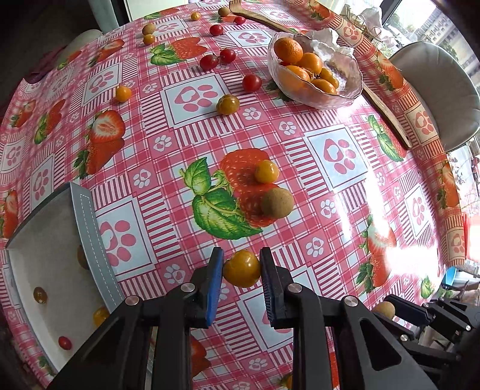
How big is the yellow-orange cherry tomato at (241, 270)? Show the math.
True size ≈ 2.4 cm
Opposite edges: (229, 283), (256, 256)
Apparent size = √((256 − 229)² + (283 − 256)²) = 38 px
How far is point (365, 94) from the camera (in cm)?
21.4
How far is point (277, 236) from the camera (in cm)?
16.3
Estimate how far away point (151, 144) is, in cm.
16.6
